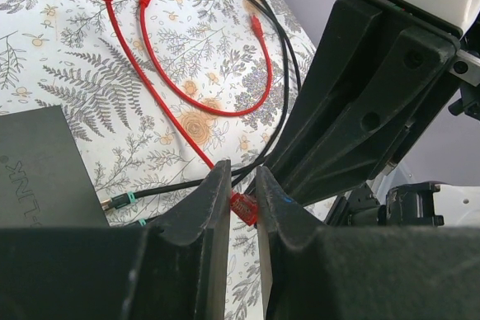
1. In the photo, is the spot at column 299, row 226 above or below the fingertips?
below
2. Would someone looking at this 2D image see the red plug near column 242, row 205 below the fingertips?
yes
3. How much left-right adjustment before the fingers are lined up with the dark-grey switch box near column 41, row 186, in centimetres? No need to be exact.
16 cm to the left
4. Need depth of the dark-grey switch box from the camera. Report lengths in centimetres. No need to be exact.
26 cm
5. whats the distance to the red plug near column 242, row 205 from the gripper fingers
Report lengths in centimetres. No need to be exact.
3 cm
